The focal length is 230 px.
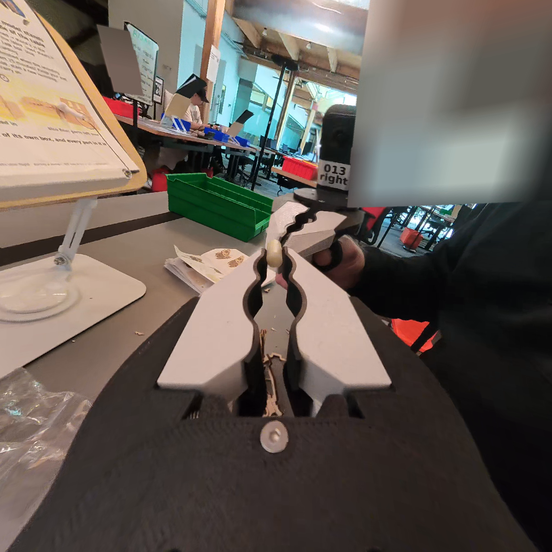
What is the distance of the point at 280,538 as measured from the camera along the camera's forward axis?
3.7 cm

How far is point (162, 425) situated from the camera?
5.4 cm

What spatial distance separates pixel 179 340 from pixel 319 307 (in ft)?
0.167

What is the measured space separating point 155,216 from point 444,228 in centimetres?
555.2

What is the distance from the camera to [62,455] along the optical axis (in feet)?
0.635

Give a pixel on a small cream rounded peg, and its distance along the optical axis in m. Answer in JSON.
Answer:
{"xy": [274, 257], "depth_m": 0.134}

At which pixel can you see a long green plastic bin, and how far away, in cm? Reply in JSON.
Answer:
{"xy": [218, 206], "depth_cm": 64.3}

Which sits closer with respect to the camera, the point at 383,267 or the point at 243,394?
the point at 243,394

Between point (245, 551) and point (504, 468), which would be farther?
point (504, 468)

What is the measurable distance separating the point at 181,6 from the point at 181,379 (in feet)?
25.821

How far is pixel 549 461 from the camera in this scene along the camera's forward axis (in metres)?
0.162

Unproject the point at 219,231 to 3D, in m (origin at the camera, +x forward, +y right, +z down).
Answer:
(0.686, -0.166, -0.132)

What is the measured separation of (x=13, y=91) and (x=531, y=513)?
0.587m

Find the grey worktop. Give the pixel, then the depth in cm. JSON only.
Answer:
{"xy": [143, 247], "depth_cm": 49.2}

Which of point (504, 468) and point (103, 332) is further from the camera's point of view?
point (103, 332)

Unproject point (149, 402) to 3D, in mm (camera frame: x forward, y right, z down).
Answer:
(59, -32, 32)

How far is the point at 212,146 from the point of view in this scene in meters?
2.926

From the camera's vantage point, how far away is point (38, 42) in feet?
0.904

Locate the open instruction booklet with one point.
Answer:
(209, 266)

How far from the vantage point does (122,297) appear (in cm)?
35.4

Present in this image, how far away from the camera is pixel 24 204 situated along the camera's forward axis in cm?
21.5
